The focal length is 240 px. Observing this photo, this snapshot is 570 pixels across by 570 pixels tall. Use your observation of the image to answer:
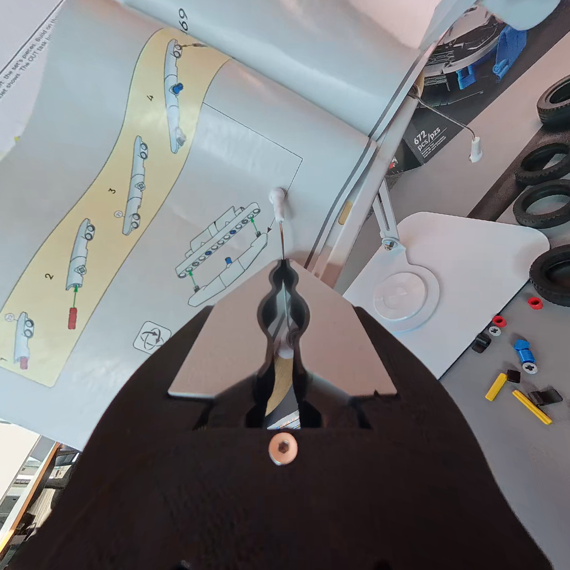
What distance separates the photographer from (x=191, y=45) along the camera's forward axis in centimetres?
14.2

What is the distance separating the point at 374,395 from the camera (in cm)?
6.5

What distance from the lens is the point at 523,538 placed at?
0.042 meters

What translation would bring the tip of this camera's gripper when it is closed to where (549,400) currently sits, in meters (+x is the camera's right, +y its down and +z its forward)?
(0.180, 0.093, 0.011)

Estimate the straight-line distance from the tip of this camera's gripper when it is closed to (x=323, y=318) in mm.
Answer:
69

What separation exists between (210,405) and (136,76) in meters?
0.184

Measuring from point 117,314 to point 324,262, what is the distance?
12.8cm

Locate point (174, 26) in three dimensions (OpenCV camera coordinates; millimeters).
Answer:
(-67, -156, 144)

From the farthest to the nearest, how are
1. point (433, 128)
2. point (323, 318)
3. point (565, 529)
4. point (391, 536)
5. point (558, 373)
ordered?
point (433, 128) > point (558, 373) > point (565, 529) > point (323, 318) > point (391, 536)

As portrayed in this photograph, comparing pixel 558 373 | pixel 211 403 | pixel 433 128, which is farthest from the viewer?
pixel 433 128

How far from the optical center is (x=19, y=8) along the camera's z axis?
0.514ft

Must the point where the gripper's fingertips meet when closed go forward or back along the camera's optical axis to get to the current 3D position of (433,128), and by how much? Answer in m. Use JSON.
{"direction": "forward", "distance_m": 0.178}

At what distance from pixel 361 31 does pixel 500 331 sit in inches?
9.44

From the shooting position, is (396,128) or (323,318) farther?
(396,128)

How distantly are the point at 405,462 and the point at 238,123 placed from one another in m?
0.173

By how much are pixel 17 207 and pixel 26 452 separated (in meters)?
3.052

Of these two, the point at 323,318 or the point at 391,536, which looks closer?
the point at 391,536

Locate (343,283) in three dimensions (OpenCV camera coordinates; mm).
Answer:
(93, -2, 377)

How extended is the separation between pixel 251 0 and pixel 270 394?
21.1 centimetres

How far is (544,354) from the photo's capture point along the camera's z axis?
0.177 metres

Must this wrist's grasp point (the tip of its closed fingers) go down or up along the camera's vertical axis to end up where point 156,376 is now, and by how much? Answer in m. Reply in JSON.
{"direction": "down", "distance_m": 0.041}

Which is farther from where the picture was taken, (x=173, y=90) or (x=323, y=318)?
(x=173, y=90)

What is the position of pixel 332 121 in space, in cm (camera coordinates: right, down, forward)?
(3.0, -10.3, 15.0)

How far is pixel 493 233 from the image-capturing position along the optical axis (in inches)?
9.43

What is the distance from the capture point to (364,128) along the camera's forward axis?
152 millimetres

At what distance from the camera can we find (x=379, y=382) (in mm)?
68

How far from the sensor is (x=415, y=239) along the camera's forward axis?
30.7cm
